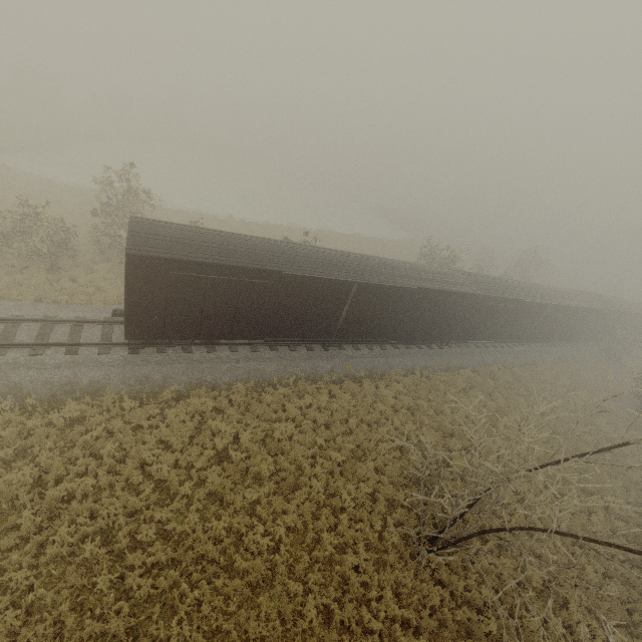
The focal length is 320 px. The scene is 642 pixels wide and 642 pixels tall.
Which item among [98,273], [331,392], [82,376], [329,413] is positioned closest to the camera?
[82,376]

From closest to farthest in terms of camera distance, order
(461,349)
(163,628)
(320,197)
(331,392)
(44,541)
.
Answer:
1. (163,628)
2. (44,541)
3. (331,392)
4. (461,349)
5. (320,197)

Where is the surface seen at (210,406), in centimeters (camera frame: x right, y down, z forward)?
(-441, 341, 1277)

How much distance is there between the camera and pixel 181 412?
1216 cm

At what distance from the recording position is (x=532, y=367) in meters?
25.2

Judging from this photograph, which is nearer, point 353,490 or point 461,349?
point 353,490

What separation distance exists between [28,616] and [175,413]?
5953mm

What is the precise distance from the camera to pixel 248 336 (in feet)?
47.8

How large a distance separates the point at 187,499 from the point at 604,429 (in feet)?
83.7

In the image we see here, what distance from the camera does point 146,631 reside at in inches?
295

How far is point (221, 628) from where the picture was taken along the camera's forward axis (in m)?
7.94

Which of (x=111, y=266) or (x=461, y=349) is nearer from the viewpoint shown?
(x=111, y=266)

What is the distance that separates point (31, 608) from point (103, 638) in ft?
5.82

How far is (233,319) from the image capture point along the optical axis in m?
13.7

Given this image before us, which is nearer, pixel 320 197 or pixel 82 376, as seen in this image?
pixel 82 376

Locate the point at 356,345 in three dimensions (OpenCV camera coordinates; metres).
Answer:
(2.13, 1.47, 19.23)

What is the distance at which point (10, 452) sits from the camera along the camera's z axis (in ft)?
30.5

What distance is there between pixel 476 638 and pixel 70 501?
40.3 feet

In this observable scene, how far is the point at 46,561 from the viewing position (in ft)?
26.1

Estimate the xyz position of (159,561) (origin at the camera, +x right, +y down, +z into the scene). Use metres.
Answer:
(-4.29, 6.40, 8.55)
